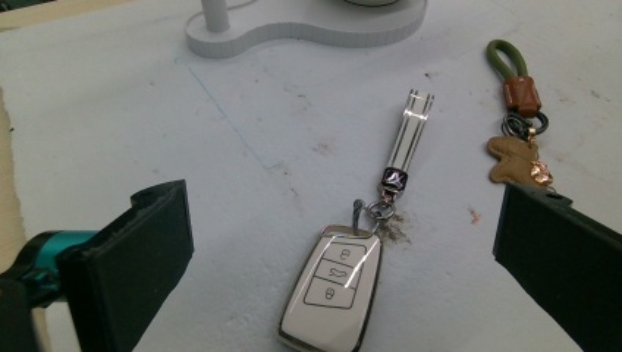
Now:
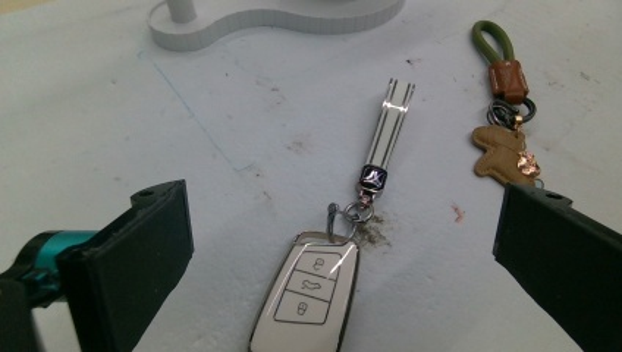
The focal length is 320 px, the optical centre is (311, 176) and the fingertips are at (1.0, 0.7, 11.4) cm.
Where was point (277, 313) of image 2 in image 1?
[307, 296]
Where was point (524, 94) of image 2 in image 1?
[537, 108]
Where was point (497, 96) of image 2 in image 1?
[511, 109]
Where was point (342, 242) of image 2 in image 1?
[366, 236]
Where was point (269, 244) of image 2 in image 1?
[296, 236]
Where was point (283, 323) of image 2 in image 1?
[312, 306]
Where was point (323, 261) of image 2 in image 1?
[349, 252]
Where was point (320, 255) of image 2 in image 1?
[346, 247]
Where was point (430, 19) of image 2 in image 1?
[447, 37]
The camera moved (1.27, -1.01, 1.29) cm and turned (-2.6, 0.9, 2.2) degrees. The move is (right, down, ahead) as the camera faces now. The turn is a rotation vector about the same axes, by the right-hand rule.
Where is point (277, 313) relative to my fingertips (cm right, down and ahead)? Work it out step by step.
In image 1: (307, 296)
Lens distortion: small
Without the rotation = (307, 296) rotated by (2.6, -0.9, -2.2) degrees = (306, 280)
Disparity in y = 280 - 313 = -33 px
Pixels from centre = 280 - 176 = 104 px
Depth = (focal length * move down - pixels from centre * move ahead) / disparity = (320 * (-1.01) - 104 * 1.29) / (-33) = (-323.2 - 134.16) / (-33) = -457.36 / (-33) = 13.9 cm
Right of the camera = (x - centre x) * depth / focal length = (277 - 311) * 13.9 / 320 = -1.5 cm
Down from the camera = (y - centre y) * depth / focal length = (313 - 176) * 13.9 / 320 = 6.0 cm
From the fingertips = (right, down, depth) - fingertips = (-1.5, 6.0, 13.9) - (1.0, 0.7, 11.4) = (-2.5, 5.3, 2.5) cm
Between the fingers? no
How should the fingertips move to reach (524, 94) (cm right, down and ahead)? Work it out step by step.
In image 1: (537, 108)
Lens distortion: small
Without the rotation = (537, 108) rotated by (2.6, -0.9, -2.2) degrees = (529, 85)
Disparity in y = 85 - 94 = -9 px, too small to triangulate
Depth ≈ 23.2 cm
Right of the camera ≈ 15.6 cm
Down from the camera ≈ -6.0 cm
From the fingertips = (right, down, depth) - fingertips = (15.6, -6.0, 23.2) - (1.0, 0.7, 11.4) = (14.6, -6.7, 11.8) cm
Between the fingers? no
